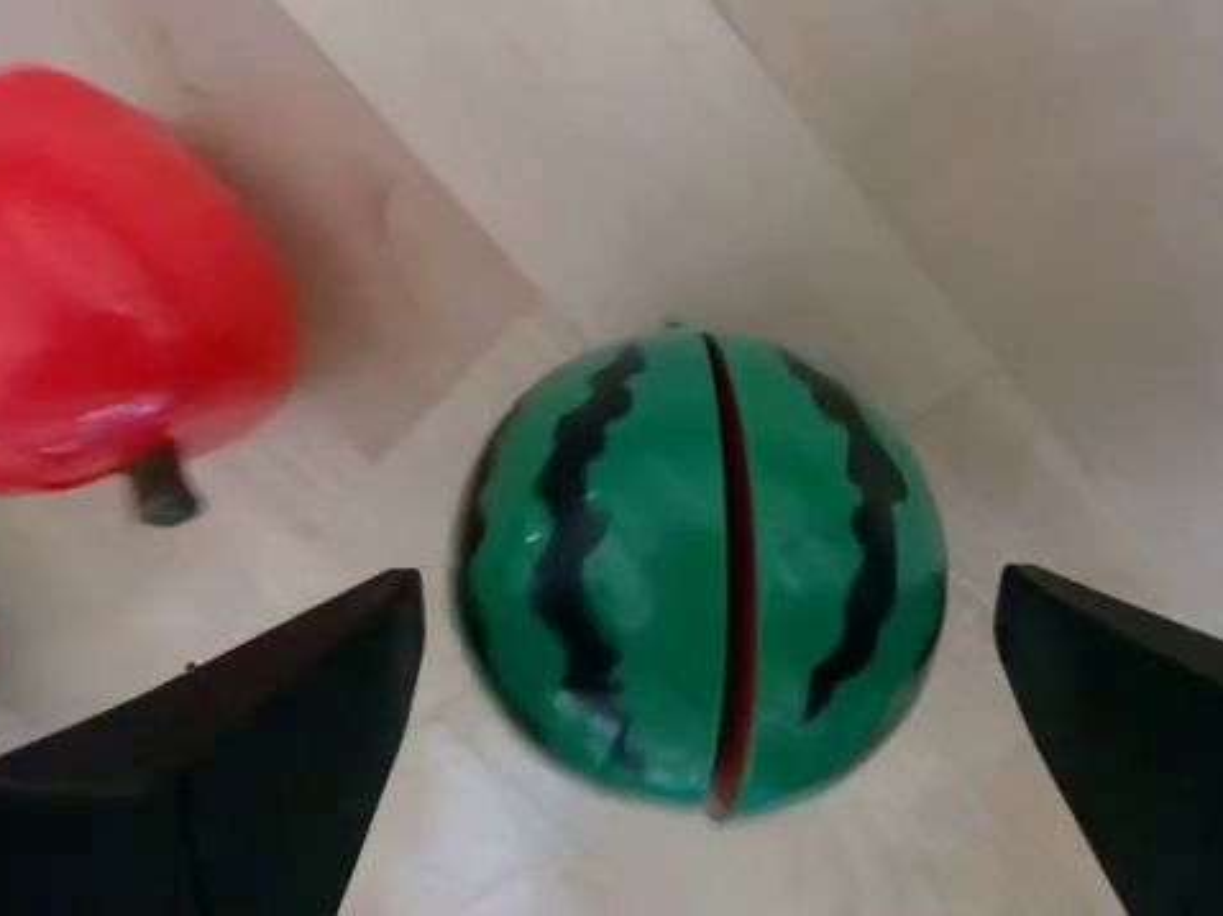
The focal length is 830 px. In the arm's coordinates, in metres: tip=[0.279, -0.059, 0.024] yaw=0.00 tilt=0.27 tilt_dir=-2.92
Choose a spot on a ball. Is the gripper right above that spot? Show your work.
Ball: pixel (697, 571)
Spot straight below the gripper: (707, 599)
Offset right in the picture ≈ 0.002 m
Offset up in the picture ≈ 0.018 m
Picture right, in the arm's axes = (cos(yaw), sin(yaw)) = (cos(0.00), sin(0.00)) = (1.000, 0.000)
Picture up, in the arm's axes = (-sin(yaw), cos(yaw)) = (0.000, 1.000)
Move = offset right × picture right + offset up × picture up = 0.002 × (1.000, 0.000) + 0.018 × (0.000, 1.000) = (0.002, 0.018) m
Target = tip + move = (0.279, -0.059) + (0.002, 0.018) = (0.281, -0.041) m
Length of the move = √(0.002² + 0.018²) = 0.018 m
Lined up (within 0.02 m)? 0.018 < 0.02, so yes
